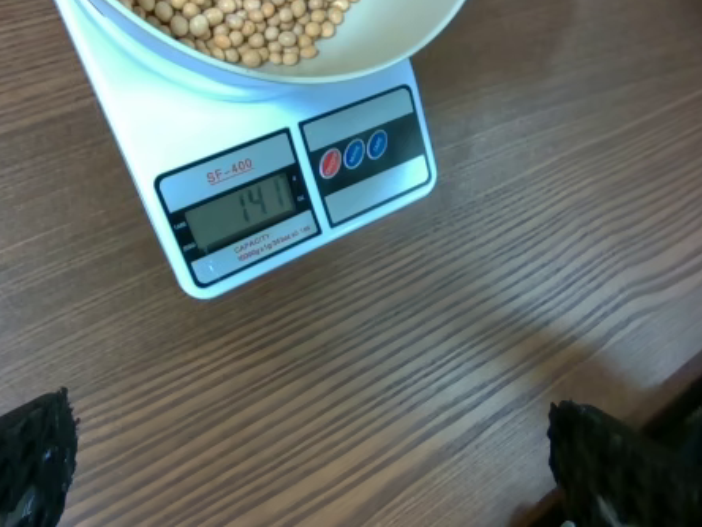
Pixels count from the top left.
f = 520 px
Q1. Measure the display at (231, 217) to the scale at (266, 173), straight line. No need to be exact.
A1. Around 3 cm

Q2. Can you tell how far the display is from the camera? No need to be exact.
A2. Around 24 cm

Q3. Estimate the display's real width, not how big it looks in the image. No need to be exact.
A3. Around 2 cm

